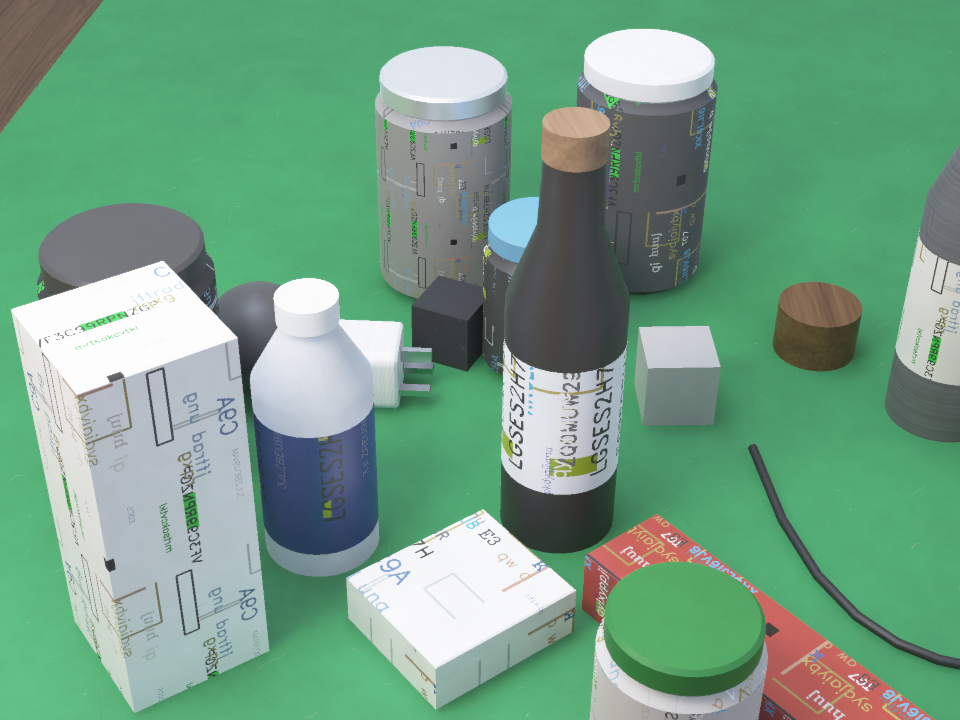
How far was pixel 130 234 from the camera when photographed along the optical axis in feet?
2.462

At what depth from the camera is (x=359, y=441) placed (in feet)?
2.411

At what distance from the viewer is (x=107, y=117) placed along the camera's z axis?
1.182 m

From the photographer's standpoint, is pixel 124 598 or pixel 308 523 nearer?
pixel 124 598

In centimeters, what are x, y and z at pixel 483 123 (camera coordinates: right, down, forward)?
(0.2, -14.0, 90.4)

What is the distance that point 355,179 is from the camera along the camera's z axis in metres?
1.106

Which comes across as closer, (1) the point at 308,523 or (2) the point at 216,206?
(1) the point at 308,523

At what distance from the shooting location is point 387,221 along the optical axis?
954 millimetres

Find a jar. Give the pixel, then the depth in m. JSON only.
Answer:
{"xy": [440, 163], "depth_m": 0.909}

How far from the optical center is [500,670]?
718 mm

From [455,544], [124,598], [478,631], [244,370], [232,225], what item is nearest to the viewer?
[124,598]

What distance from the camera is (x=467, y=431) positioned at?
0.869m

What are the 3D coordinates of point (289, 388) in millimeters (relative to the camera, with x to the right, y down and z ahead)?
(-89, 13, 710)

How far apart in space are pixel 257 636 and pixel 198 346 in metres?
0.170

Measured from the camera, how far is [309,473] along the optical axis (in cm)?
73.2

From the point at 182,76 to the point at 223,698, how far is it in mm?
673

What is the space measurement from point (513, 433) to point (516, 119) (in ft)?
1.584

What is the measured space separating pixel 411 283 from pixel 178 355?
0.364m
